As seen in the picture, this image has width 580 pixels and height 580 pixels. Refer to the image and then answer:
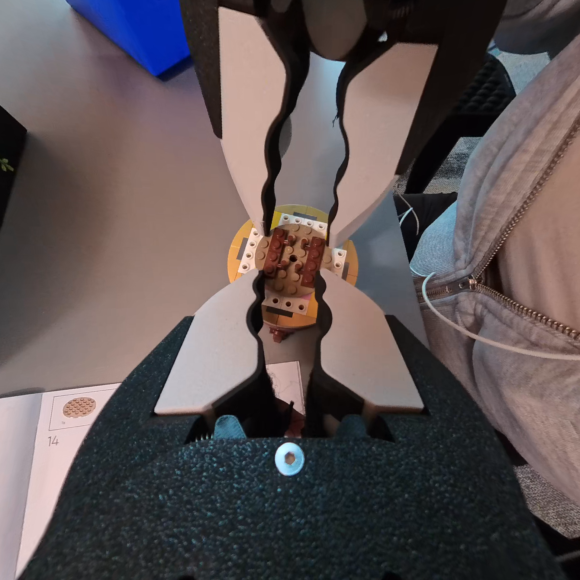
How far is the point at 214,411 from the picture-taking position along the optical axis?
63 mm

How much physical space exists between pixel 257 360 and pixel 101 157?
0.964 feet

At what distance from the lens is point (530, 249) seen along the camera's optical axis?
141 mm

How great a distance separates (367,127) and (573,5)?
180mm

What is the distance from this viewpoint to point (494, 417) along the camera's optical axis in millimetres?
194

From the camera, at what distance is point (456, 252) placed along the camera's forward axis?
20.3cm

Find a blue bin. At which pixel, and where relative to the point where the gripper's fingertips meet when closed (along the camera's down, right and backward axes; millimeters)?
[135,31], offset (-232, -145, -83)

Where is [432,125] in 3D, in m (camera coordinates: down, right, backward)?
(-0.060, 0.052, -0.089)

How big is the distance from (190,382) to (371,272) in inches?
7.46

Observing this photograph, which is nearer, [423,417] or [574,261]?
[423,417]

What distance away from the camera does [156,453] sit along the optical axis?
5.5cm

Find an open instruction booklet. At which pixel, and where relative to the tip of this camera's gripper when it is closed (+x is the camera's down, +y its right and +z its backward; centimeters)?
(47, 439), offset (11.7, -17.6, -3.2)

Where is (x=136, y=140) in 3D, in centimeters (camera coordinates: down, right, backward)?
(-15.6, -16.0, -25.4)

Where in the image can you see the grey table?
(110, 204)

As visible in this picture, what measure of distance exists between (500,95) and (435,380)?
0.431 meters

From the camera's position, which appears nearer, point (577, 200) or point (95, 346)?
point (577, 200)

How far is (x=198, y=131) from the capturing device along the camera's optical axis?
259mm

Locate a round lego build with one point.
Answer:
[291, 284]

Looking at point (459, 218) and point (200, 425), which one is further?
point (459, 218)

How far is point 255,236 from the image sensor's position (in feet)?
0.520

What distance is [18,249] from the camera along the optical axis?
0.216 meters
